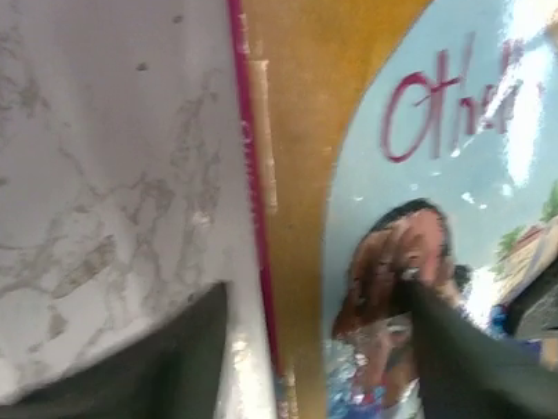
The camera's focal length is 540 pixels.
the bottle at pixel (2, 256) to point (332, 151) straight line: Not found
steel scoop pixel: No steel scoop visible
